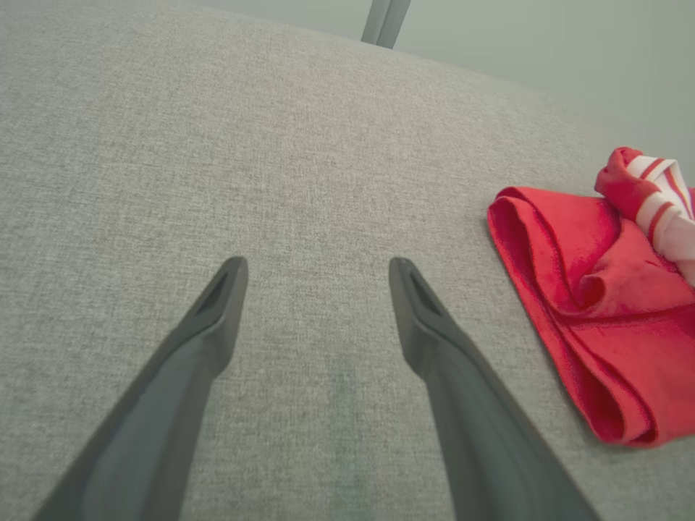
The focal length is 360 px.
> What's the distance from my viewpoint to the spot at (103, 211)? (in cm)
13.7 centimeters
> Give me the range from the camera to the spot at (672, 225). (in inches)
7.4 inches
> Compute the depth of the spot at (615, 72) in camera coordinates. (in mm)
772 millimeters
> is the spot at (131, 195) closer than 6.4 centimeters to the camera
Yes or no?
No
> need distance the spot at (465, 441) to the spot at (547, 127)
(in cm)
33.8 centimeters
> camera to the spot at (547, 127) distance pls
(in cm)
32.4 centimeters
